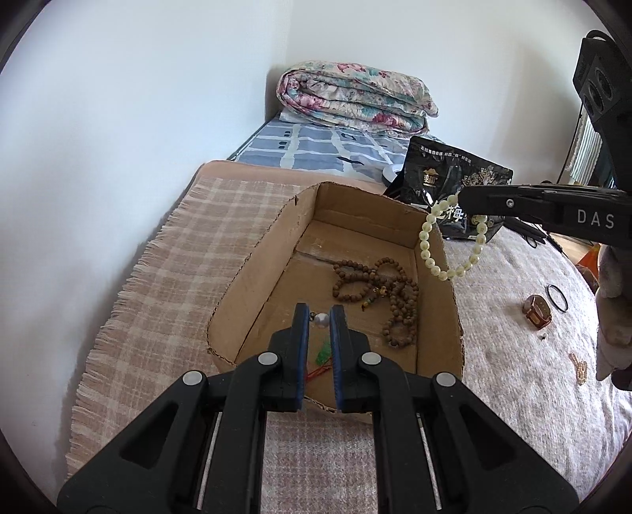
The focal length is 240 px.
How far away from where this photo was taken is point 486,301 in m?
0.272

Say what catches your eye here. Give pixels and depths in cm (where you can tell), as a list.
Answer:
- bed (513, 356): 20.1 cm
- watch (537, 311)
- bead necklace (379, 292)
- cardboard box (436, 310): 20.7 cm

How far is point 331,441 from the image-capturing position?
14.2 centimetres

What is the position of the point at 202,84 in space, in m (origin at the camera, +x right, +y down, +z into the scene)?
(-0.214, -0.310, 0.342)

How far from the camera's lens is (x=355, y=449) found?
0.449ft

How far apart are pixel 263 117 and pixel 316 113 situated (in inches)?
9.00

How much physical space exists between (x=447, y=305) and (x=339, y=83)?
3.309 ft

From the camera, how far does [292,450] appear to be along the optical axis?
133 millimetres

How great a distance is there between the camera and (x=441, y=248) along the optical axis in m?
0.245

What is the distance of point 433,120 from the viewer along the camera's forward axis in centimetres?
135.6

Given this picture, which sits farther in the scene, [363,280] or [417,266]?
[417,266]

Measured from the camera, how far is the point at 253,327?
204 millimetres

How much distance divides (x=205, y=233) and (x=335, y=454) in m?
0.293

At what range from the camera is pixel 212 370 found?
0.170m

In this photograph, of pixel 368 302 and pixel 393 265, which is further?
pixel 393 265

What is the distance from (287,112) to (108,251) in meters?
0.961

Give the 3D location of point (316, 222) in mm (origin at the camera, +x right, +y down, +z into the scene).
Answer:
(-1, -39, 346)

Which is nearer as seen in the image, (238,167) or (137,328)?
(137,328)
